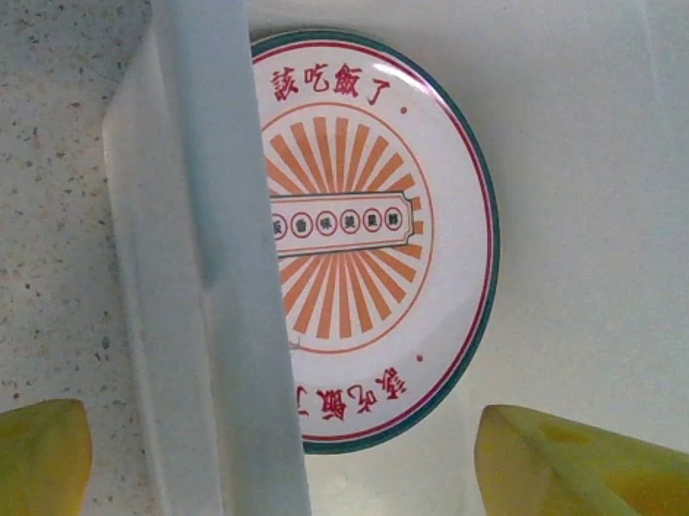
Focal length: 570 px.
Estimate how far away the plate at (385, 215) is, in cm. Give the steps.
Actual size ≈ 17.7 cm
Edge pixels: (359, 36), (412, 426)
Size in pixels = √((412 - 359)² + (426 - 36)²) = 394 px
Depth = focal length · actual size / size in pixels = 570 · 17.7 / 394 = 25.6 cm
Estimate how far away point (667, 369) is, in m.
0.24
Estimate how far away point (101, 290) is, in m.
0.25
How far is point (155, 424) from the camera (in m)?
0.24
